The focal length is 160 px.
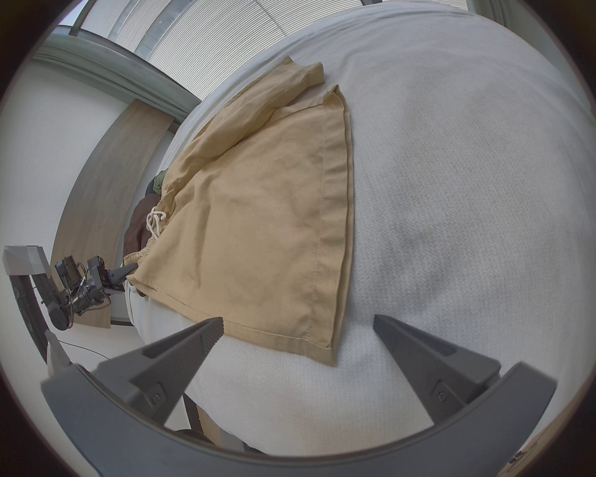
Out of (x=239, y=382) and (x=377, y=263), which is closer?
(x=377, y=263)

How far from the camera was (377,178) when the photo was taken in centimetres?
10.0

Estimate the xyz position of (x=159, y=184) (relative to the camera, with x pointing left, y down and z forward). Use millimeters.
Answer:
(457, -179, 413)

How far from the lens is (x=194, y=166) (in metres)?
0.253

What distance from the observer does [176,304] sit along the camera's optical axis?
18.5cm

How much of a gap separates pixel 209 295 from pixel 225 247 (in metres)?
0.057

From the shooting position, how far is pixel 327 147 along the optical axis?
0.426 ft

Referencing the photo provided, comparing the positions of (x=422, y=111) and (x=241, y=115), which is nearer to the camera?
(x=422, y=111)

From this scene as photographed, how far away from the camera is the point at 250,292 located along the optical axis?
13.5 centimetres

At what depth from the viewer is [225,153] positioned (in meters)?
0.229

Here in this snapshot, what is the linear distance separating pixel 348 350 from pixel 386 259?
5.9cm

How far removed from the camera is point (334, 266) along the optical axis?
0.332 feet

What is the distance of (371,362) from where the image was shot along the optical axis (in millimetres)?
74

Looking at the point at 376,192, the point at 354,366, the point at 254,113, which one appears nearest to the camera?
the point at 354,366

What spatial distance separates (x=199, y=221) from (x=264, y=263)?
138mm

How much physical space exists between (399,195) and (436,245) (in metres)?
0.037

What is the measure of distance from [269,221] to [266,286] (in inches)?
2.23

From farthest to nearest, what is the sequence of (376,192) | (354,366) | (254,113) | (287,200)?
1. (254,113)
2. (287,200)
3. (376,192)
4. (354,366)

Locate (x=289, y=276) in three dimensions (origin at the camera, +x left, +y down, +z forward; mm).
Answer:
(6, 28, 118)

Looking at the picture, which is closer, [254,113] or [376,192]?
[376,192]

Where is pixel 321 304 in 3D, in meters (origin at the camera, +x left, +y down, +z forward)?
(-0.015, 0.043, 0.100)

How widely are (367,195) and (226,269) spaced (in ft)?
0.484

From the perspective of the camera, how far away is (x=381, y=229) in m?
0.092
